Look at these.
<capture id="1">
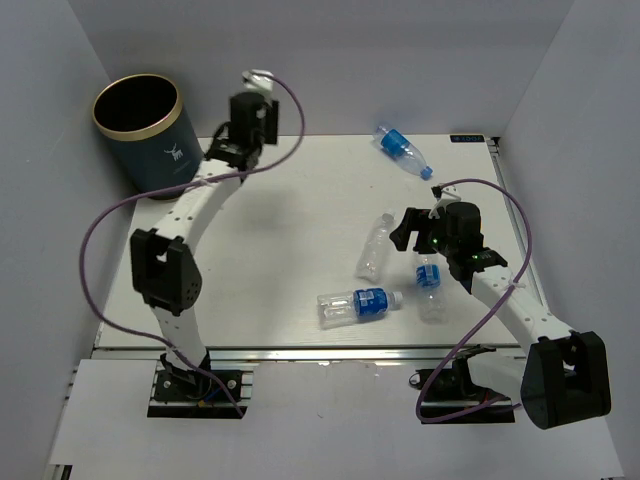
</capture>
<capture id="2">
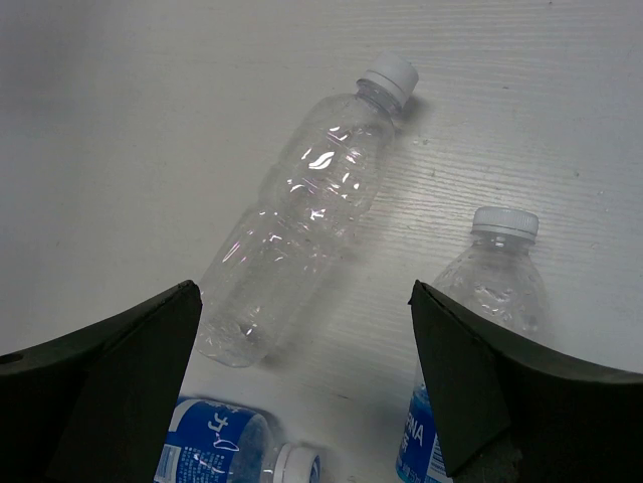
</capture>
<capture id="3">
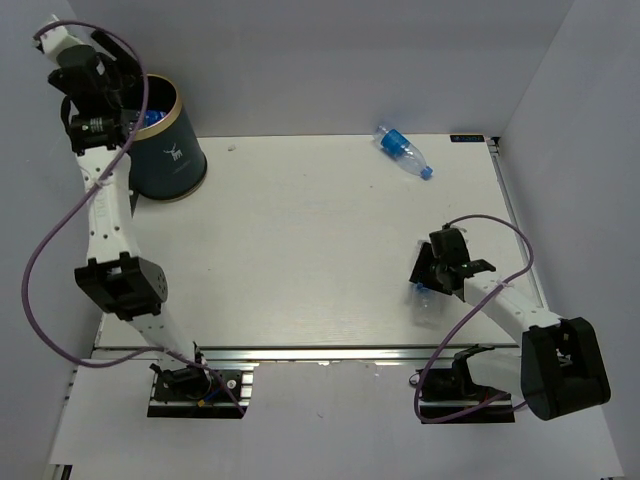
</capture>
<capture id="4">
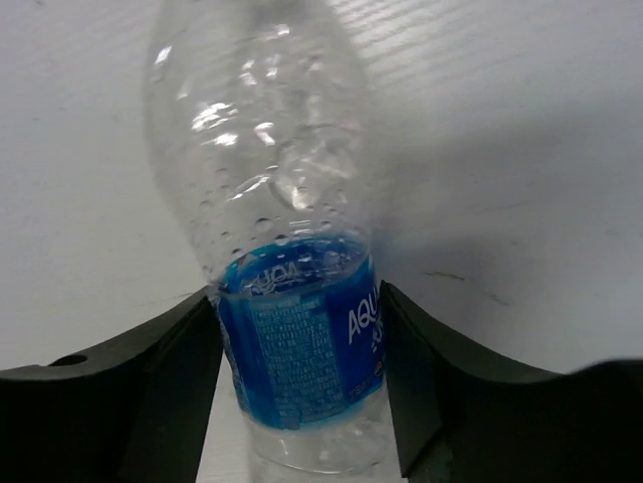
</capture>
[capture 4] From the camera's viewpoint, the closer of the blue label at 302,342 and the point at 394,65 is the blue label at 302,342.
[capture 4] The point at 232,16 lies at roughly 13.7 cm from the camera.
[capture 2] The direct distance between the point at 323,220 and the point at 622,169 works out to 17.9 cm.
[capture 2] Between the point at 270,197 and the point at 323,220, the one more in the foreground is the point at 270,197.
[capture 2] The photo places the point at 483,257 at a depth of 21.1 cm.
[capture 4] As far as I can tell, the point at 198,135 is 15.2 cm from the camera.
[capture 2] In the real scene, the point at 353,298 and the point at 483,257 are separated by 9.1 cm, point to point.
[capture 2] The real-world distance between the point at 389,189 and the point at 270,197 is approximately 8.3 cm.
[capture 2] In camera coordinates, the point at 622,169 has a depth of 22.0 cm.
